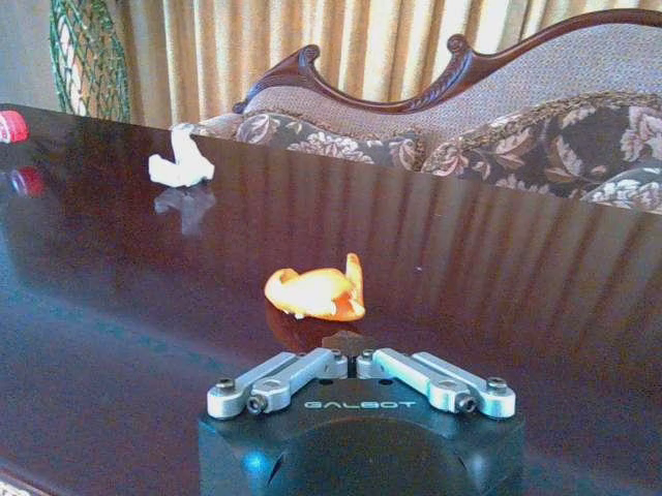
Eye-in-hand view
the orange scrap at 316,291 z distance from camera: 0.2 metres
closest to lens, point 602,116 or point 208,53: Point 602,116
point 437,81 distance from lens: 1.5 metres
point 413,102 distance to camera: 1.6 metres
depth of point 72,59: 1.8 metres
